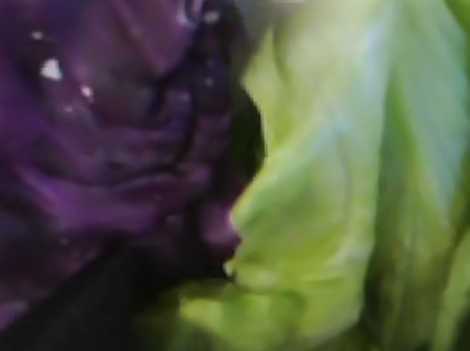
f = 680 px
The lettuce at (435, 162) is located 3.6 centimeters from the end effector's fingertips.
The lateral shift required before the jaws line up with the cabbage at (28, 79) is 4.1 centimeters to the left.
